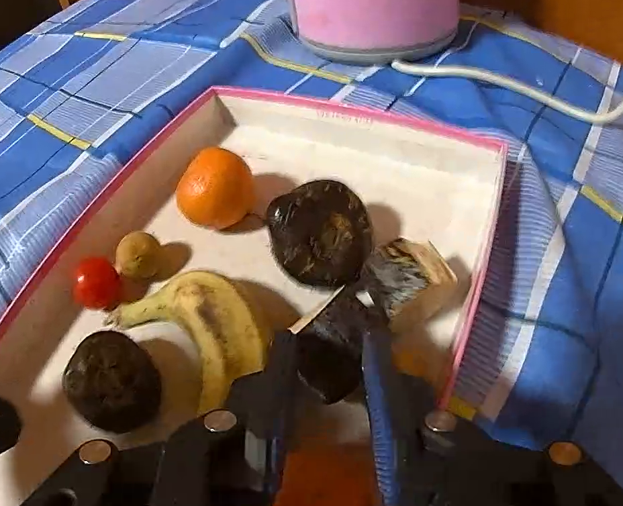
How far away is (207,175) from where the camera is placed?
0.187 metres

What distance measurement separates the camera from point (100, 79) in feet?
1.220

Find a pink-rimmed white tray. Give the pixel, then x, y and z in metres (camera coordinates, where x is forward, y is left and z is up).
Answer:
(338,113), at (0.221, -0.015, 0.078)

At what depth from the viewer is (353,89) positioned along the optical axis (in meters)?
0.273

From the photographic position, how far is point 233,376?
5.36 inches

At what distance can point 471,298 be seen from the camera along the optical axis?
0.141 metres

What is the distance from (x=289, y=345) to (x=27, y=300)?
14.8cm

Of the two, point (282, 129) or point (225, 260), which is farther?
point (282, 129)

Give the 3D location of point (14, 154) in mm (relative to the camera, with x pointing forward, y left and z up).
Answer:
(314, 287, 90)

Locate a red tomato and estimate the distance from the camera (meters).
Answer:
(97, 282), 0.176 meters

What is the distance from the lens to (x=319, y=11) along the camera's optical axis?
27.6cm

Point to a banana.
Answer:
(211,321)

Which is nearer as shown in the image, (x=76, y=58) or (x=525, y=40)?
(x=525, y=40)

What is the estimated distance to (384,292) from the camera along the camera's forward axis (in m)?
0.145

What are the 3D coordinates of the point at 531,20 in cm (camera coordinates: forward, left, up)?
(33.5, -22.8, 24.0)

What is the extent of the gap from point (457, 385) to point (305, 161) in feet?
0.482

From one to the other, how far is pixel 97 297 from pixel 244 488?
0.143 m

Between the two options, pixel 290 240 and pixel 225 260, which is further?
pixel 225 260

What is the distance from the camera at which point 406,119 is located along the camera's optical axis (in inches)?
8.10

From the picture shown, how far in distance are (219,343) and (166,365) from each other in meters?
0.043
